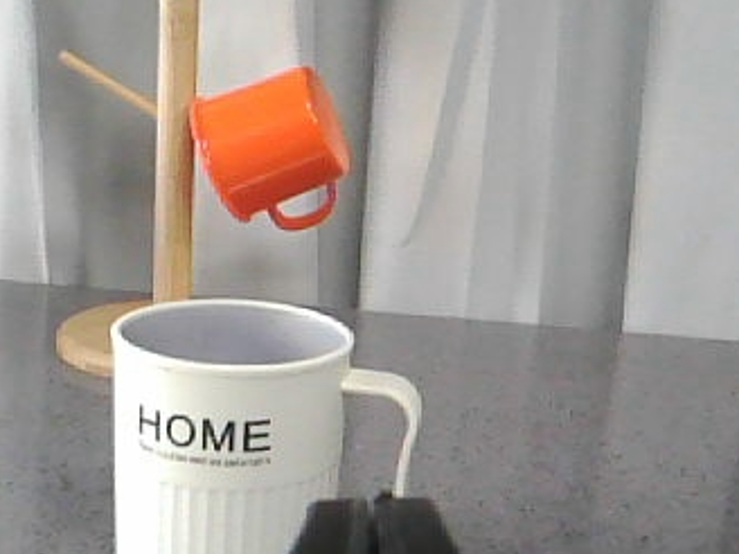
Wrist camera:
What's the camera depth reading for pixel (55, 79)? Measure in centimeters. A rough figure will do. Approximately 77 centimetres.
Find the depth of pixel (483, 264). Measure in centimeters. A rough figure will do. Approximately 76 centimetres.
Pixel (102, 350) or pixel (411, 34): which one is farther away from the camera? Pixel (411, 34).
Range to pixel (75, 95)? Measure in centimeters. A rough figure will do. Approximately 78 centimetres.
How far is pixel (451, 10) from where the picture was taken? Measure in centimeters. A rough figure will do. Approximately 71 centimetres.
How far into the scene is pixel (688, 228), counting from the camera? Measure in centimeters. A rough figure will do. Approximately 75 centimetres.
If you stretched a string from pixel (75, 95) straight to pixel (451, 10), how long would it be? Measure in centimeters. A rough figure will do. Approximately 27 centimetres.
